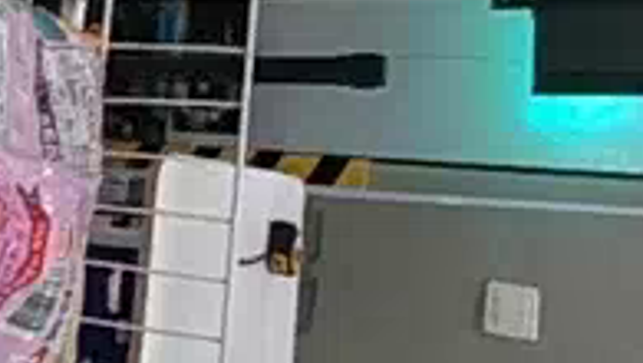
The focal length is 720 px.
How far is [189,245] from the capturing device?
857mm

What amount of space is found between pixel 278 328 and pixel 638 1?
752mm

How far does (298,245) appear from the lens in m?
1.120

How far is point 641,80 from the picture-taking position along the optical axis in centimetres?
121.3

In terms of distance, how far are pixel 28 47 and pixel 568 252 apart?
5.736 ft

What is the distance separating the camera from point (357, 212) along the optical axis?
1.984 meters

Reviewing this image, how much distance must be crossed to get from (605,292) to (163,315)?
4.225 ft

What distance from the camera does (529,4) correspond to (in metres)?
1.205

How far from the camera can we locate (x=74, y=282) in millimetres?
273

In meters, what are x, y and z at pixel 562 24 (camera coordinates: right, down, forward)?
(0.380, -0.255, 1.209)

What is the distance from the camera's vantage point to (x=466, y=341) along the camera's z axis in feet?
6.188

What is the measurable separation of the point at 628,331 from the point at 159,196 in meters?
1.382

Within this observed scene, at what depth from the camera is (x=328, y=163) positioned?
1.926m

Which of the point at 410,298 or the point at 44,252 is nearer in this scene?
the point at 44,252

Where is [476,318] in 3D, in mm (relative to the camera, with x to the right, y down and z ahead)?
(366, 330, 1884)

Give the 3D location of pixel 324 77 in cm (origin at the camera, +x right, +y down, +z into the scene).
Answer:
(0.2, -21.6, 148.9)

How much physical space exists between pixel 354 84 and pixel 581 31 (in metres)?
0.460

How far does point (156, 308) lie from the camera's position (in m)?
0.822

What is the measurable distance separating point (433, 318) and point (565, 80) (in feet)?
2.745
